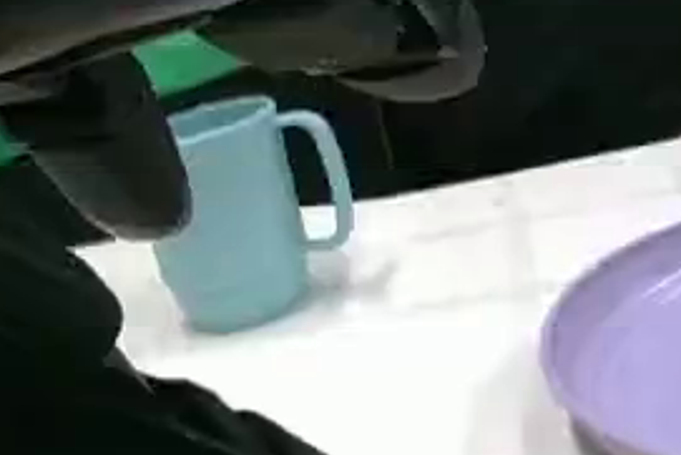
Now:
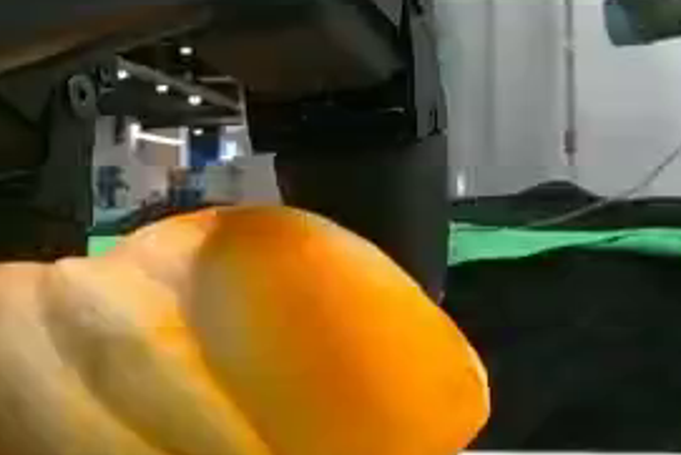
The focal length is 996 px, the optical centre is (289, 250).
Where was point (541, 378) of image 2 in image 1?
[524, 76]
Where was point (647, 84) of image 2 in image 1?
out of view
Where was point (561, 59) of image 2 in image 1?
out of view
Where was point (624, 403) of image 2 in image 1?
[601, 82]
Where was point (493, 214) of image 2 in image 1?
out of view
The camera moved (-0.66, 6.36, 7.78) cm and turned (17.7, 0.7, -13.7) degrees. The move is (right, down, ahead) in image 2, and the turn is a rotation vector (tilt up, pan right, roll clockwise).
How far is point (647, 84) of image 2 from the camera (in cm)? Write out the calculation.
Same point in image 1: out of view, so can't triangulate
Depth ≈ 171.3 cm
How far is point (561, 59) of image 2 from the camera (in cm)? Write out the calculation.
Same point in image 1: out of view, so can't triangulate
Depth ≈ 173.0 cm
